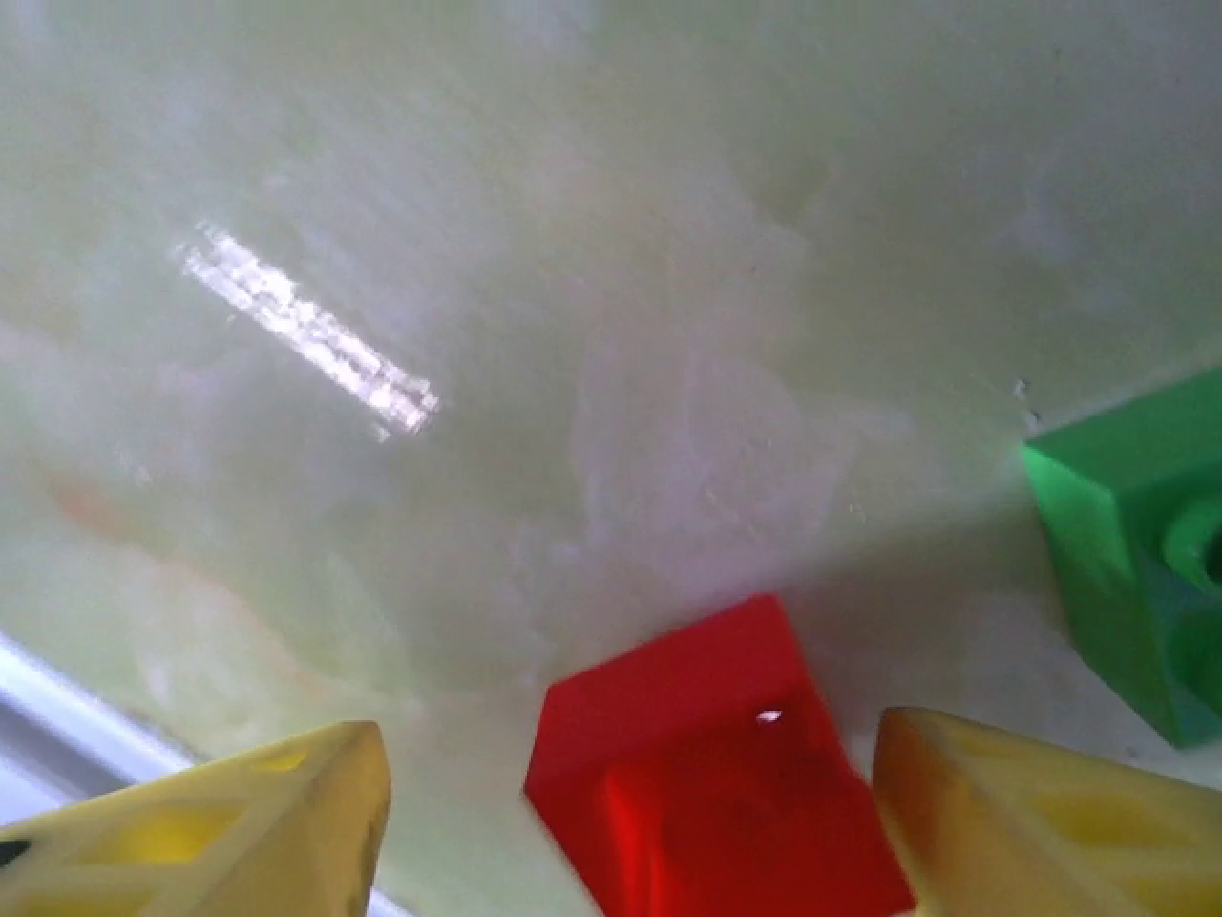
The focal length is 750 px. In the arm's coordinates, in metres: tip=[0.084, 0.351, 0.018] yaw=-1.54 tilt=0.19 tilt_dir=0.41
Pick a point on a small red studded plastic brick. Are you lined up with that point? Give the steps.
Small red studded plastic brick: at (716, 812)
Going straight down, the gripper lands at: (630, 751)
Error right in the image ≈ 0.010 m
Error up in the image ≈ 0.003 m
Image right, in the arm's axes = (cos(yaw), sin(yaw)) = (cos(-1.54), sin(-1.54)) = (0.031, -1.000)
Image up, in the arm's axes = (-sin(yaw), cos(yaw)) = (1.000, 0.031)
Move = error right × image right + error up × image up = 0.010 × (0.031, -1.000) + 0.003 × (1.000, 0.031) = (0.003, -0.010) m
Goal = tip + move = (0.084, 0.351) + (0.003, -0.010) = (0.087, 0.341) m
Length of the move = √(0.003² + (-0.010)²) = 0.010 m
Lined up (within 0.02 m)? 0.010 < 0.02, so yes
